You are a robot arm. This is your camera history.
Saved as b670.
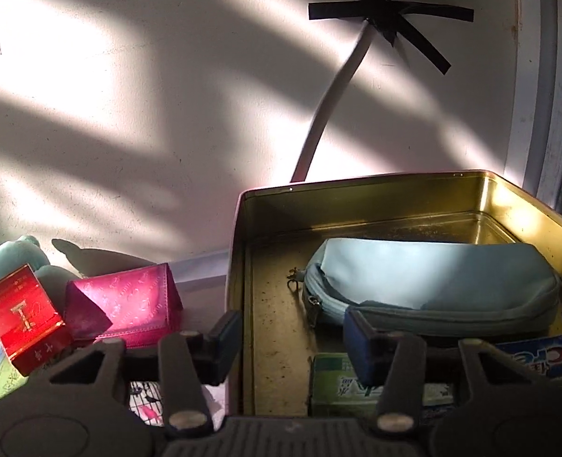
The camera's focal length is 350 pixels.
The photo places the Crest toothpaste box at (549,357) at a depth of 16.9 cm.
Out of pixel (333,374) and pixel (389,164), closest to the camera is pixel (333,374).
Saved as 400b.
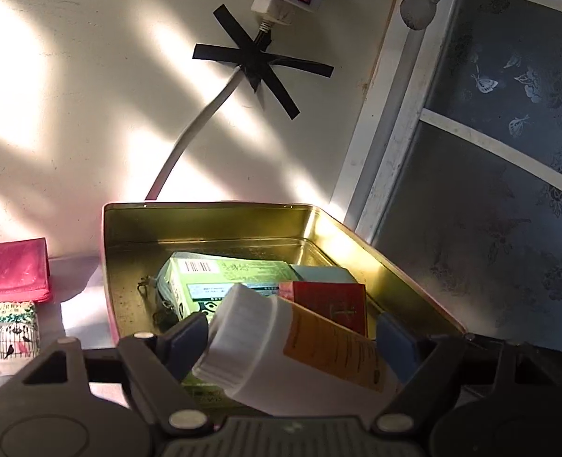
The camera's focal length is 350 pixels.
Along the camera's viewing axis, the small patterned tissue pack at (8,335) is 21.2 cm out.
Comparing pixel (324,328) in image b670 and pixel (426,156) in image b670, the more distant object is pixel (426,156) in image b670.
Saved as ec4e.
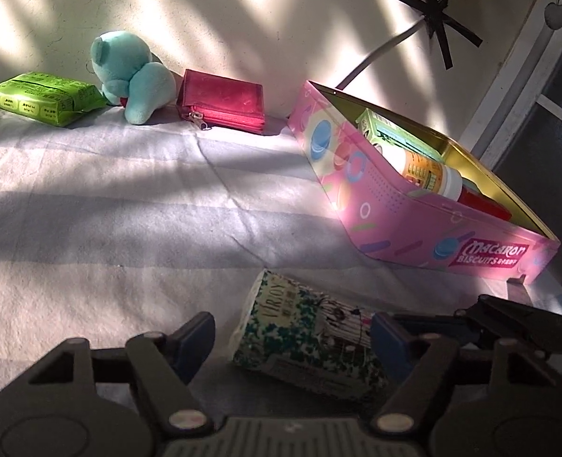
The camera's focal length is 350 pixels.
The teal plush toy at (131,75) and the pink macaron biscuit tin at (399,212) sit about 28.9 cm from each other.
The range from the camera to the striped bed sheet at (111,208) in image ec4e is 21.3 cm.
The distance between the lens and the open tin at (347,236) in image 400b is 47.0 cm.
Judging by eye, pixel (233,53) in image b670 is 31.1 cm from the camera.
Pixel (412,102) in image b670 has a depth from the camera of 39.0 cm.
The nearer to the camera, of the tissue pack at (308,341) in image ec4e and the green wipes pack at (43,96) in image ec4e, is the tissue pack.
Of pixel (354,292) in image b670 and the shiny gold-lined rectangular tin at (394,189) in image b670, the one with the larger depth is the shiny gold-lined rectangular tin at (394,189) in image b670.
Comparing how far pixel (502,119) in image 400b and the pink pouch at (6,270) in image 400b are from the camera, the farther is pixel (502,119) in image 400b.
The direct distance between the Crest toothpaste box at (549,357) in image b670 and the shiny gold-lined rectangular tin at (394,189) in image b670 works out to 25.4 cm.
